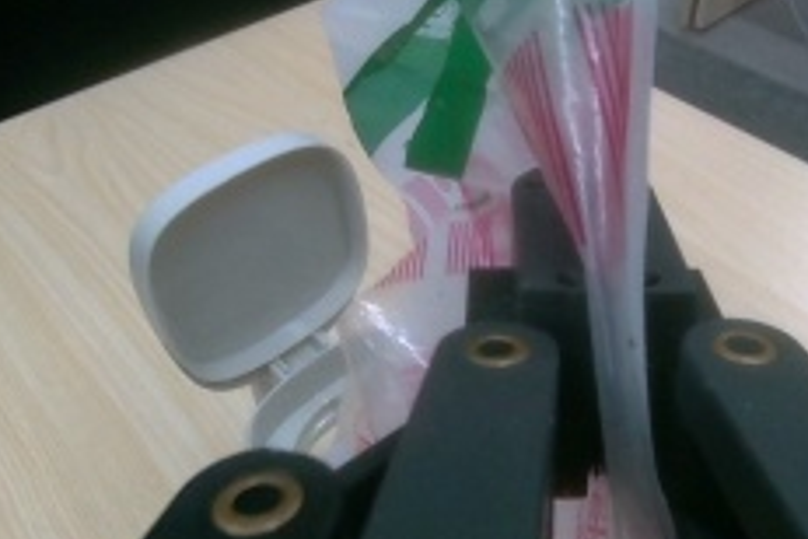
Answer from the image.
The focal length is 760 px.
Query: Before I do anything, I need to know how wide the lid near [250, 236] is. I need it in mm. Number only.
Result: 74
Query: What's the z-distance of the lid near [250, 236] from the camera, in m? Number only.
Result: 0.233
